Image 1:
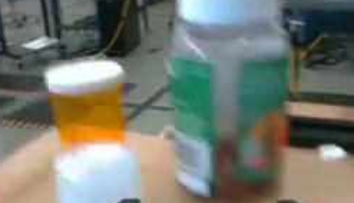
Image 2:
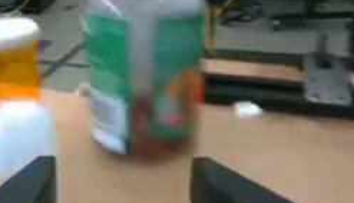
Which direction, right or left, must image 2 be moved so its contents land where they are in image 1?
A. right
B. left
A
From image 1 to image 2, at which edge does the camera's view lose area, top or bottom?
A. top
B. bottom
A
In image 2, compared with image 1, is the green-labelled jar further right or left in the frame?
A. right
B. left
B
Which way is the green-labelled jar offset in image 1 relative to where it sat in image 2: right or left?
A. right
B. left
A
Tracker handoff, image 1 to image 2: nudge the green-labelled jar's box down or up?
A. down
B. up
B
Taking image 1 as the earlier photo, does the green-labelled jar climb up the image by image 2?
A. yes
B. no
A
